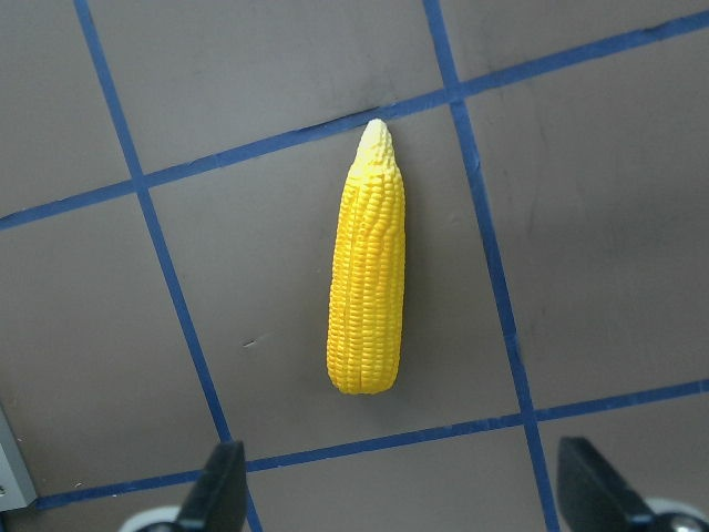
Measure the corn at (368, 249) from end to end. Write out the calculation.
Real size ≈ 18.1 cm
Opposite edges: (360, 392), (377, 120)
Apparent size = √((377 − 360)² + (392 − 120)²) = 273 px
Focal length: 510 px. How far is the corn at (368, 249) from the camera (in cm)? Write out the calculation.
Depth = focal length × real size ÷ apparent size = 510 × 18.1 ÷ 273 = 33.8 cm
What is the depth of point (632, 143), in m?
0.34
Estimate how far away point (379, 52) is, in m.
0.34
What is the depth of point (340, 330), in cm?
34.4
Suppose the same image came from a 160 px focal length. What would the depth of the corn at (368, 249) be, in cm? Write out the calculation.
Depth = focal length × real size ÷ apparent size = 160 × 18.1 ÷ 273 = 10.6 cm
